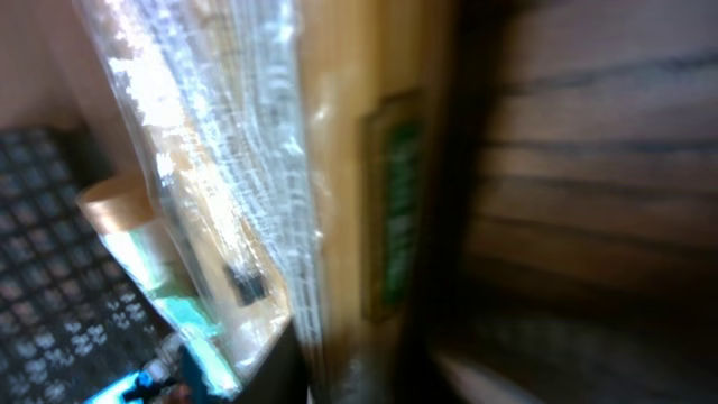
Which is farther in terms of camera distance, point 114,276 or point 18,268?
point 114,276

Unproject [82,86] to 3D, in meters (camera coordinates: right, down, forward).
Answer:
(-0.294, -0.122, 0.387)

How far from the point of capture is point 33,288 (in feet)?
1.395

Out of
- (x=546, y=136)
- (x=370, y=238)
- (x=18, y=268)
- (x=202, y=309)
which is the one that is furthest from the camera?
(x=18, y=268)

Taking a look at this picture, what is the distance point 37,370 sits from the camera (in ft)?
1.426

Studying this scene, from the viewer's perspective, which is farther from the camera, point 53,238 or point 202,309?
point 53,238

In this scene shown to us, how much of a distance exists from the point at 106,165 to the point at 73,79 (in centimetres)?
11.1

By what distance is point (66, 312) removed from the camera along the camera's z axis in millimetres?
451

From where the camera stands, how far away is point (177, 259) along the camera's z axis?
259mm

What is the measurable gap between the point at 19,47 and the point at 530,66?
2.043 feet

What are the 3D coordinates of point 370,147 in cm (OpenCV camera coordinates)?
(0.3, -1.0, 6.9)

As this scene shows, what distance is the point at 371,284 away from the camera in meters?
0.076

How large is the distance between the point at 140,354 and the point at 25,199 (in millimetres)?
257

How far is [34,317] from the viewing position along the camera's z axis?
1.405 feet

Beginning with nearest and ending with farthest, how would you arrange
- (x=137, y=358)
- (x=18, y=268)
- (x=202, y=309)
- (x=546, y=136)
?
1. (x=546, y=136)
2. (x=202, y=309)
3. (x=18, y=268)
4. (x=137, y=358)

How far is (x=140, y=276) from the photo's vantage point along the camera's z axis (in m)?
0.258

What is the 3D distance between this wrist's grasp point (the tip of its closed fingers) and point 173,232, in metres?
0.197

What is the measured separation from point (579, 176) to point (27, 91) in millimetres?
619

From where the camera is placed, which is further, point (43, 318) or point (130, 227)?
point (43, 318)

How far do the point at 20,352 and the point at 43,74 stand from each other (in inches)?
13.42

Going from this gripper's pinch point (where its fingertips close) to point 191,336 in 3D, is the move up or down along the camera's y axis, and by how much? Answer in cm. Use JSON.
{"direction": "down", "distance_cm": 5.6}

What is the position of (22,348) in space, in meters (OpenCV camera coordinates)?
(-0.390, 0.174, 0.424)

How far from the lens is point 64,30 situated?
33.2 centimetres

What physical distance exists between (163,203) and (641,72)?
251 millimetres

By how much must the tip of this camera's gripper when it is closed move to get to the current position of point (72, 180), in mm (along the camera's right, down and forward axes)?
(-350, -60, 351)

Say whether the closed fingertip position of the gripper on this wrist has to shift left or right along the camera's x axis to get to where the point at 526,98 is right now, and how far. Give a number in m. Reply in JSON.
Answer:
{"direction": "right", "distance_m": 0.026}

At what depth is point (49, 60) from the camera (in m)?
0.458
